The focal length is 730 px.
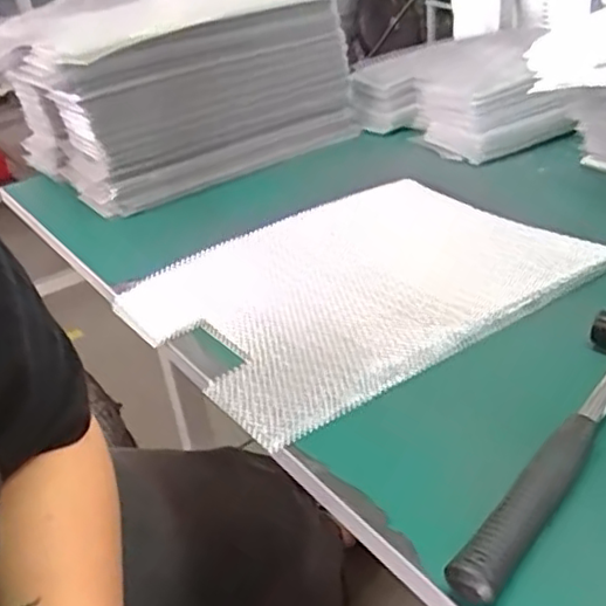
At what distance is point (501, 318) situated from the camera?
0.520 meters

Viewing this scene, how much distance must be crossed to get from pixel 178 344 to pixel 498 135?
0.425 metres

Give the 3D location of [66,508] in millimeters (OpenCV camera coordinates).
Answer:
(-125, 108, 379)

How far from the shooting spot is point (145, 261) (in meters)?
0.934

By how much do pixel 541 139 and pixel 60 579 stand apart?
0.628 meters

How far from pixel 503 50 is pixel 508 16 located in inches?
13.88

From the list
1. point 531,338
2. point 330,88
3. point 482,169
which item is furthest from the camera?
point 330,88

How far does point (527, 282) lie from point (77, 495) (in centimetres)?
35.0

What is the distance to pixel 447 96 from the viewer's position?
0.841 m

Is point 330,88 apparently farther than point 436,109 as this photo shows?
Yes

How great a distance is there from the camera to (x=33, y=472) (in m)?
0.380

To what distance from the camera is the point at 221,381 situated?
1.640 feet

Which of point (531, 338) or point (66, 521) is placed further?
point (531, 338)

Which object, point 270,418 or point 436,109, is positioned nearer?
point 270,418

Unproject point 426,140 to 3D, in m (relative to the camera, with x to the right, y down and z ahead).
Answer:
(0.140, -0.184, 0.846)

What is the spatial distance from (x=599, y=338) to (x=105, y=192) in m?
0.502

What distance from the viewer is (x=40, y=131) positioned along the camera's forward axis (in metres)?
0.871

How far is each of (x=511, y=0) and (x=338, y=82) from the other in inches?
15.43

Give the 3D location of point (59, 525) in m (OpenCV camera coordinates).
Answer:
(-0.126, 0.115, 0.372)

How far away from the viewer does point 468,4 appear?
47.31 inches

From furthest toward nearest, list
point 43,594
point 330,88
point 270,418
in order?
point 330,88 → point 270,418 → point 43,594

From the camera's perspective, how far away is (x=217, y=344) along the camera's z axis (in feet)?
1.769

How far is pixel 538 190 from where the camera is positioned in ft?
2.484
